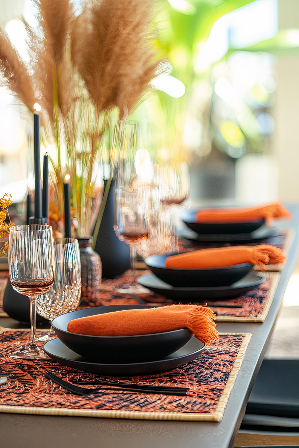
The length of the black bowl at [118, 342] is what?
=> about 20 centimetres
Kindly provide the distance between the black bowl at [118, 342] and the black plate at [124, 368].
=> about 4 centimetres
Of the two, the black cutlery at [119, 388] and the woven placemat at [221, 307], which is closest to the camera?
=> the black cutlery
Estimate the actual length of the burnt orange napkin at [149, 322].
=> about 23 centimetres
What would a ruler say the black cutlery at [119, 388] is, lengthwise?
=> about 22 centimetres
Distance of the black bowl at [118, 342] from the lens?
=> about 130 centimetres
